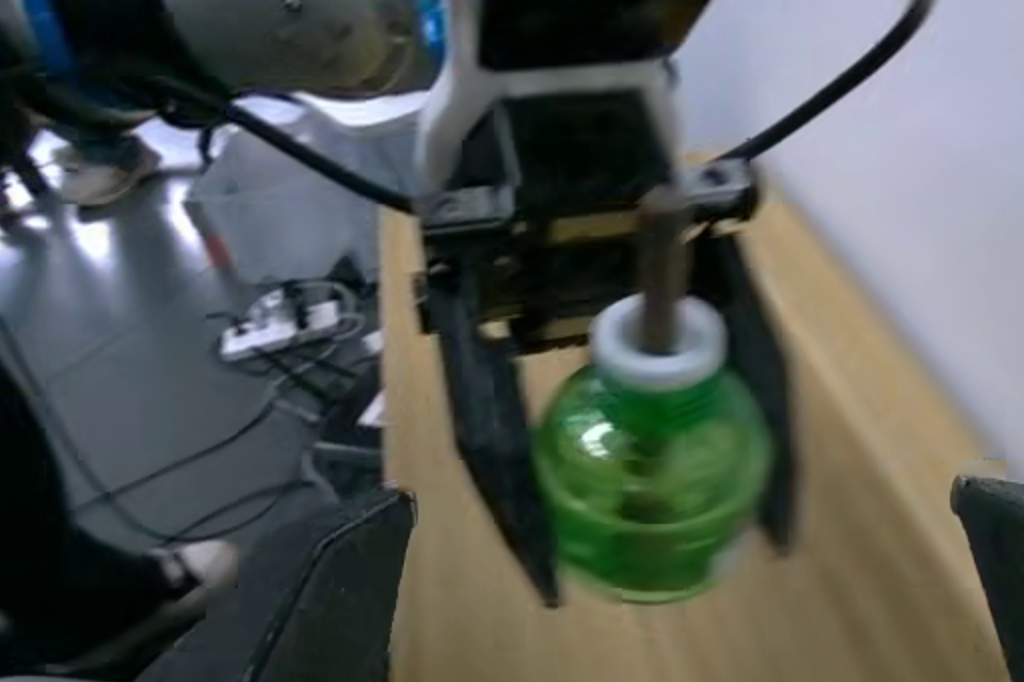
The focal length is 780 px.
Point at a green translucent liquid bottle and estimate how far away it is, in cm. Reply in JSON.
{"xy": [651, 447], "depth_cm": 13.8}
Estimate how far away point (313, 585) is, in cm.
7.3
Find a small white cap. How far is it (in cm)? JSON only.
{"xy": [619, 357], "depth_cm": 13.3}
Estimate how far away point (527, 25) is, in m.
0.146
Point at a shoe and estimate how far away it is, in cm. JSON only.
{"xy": [203, 569], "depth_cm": 106.3}
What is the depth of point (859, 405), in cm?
39.3
